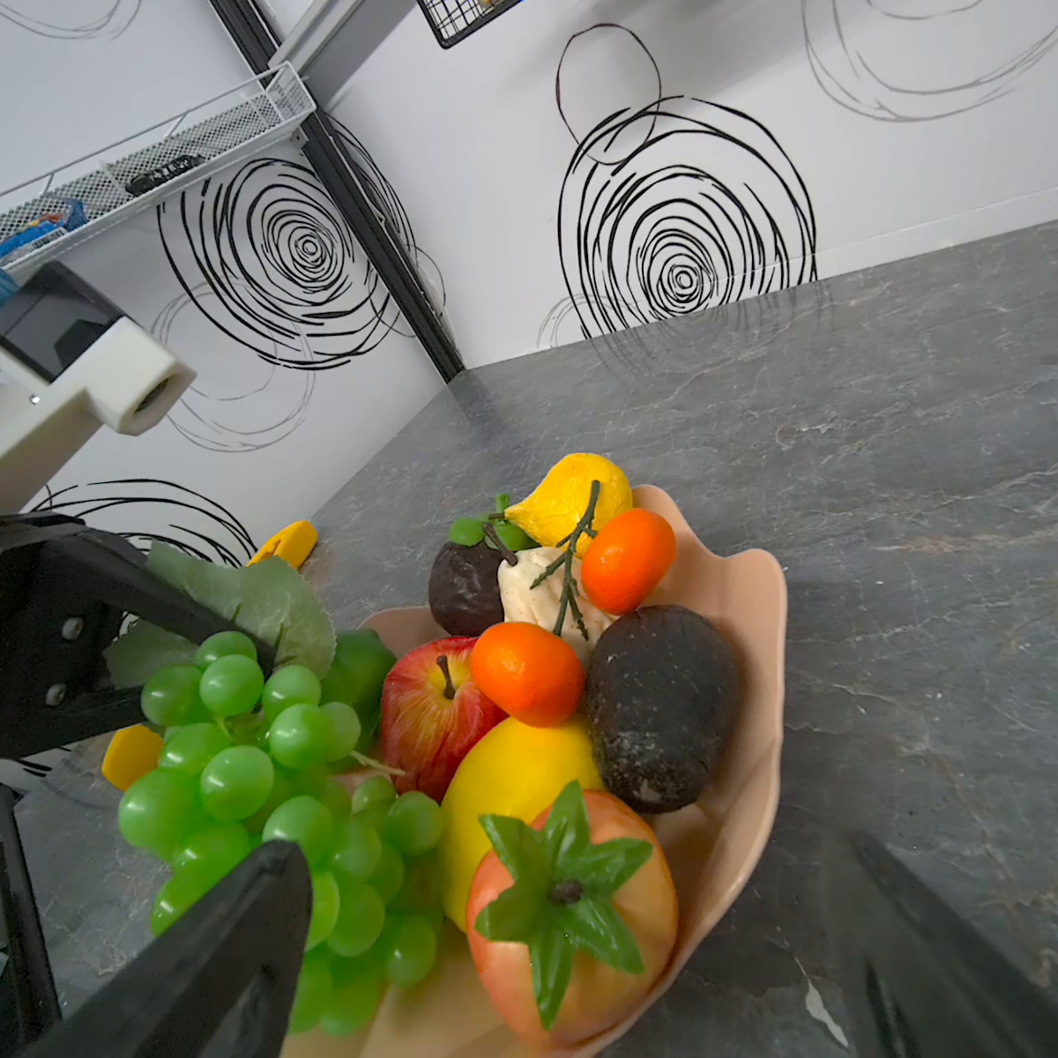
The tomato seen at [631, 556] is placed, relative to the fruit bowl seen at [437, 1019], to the right in this shot.
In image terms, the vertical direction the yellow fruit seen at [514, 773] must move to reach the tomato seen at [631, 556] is up.
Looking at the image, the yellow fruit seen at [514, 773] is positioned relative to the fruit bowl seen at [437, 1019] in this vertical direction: up.
